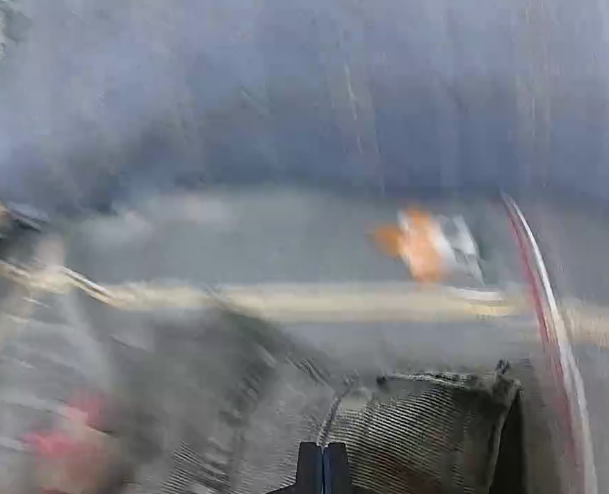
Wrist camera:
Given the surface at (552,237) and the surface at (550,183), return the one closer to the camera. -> The surface at (552,237)
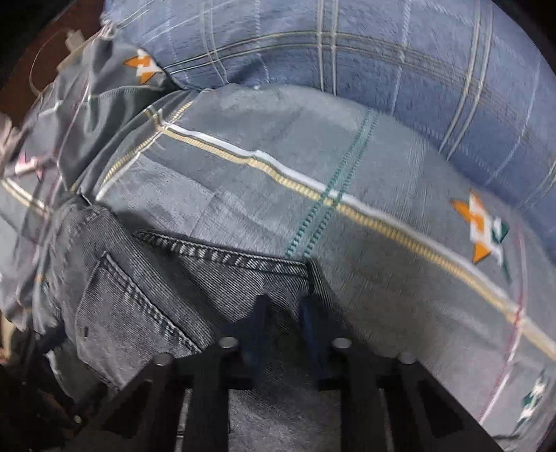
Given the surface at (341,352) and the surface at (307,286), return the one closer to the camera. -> The surface at (341,352)
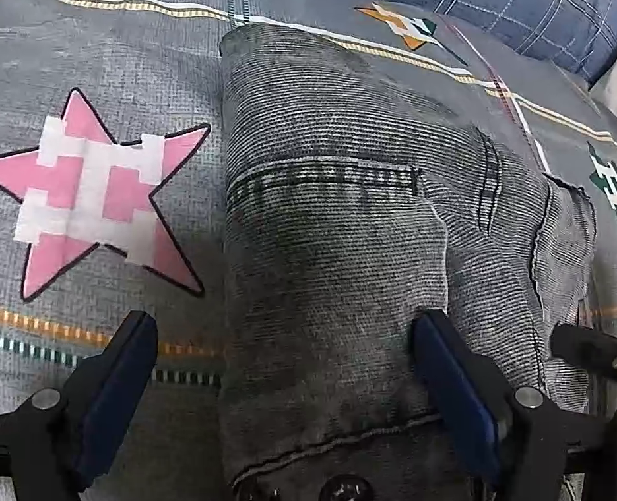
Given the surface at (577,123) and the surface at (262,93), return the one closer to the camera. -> The surface at (262,93)
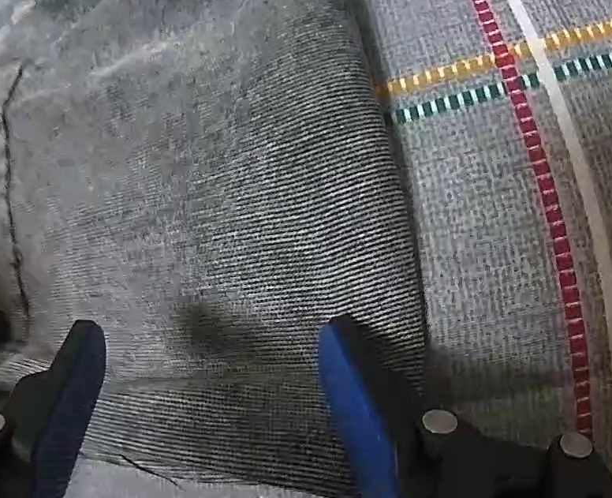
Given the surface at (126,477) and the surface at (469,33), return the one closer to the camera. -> The surface at (469,33)
